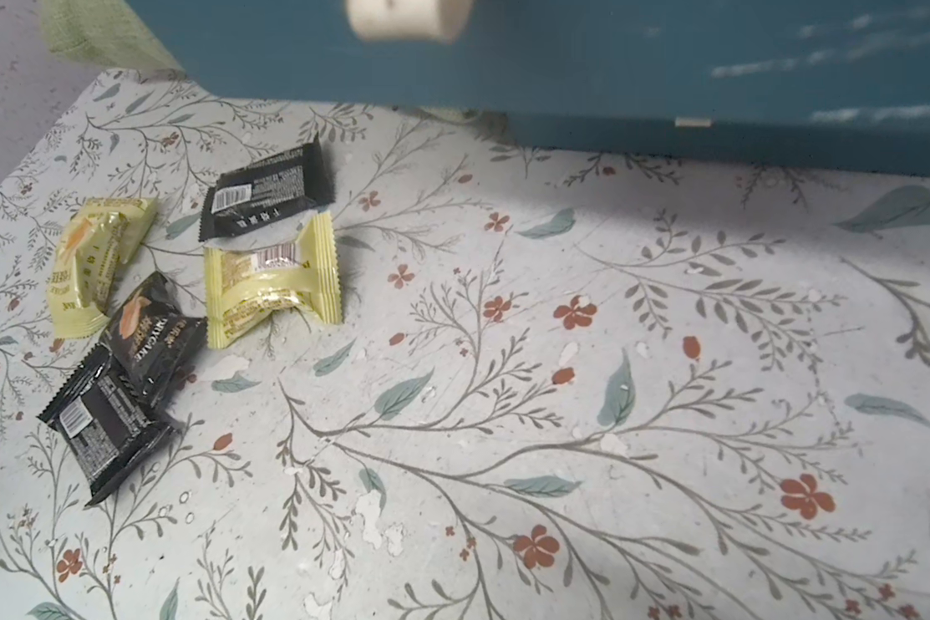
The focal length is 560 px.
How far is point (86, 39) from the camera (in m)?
0.44
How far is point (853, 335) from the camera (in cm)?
19.9
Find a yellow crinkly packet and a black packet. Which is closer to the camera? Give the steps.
Yellow crinkly packet: at (283, 276), depth: about 28.3 cm
Black packet: at (283, 185), depth: about 34.4 cm
Depths: 28.3 < 34.4
Closer: yellow crinkly packet
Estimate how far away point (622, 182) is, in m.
0.27
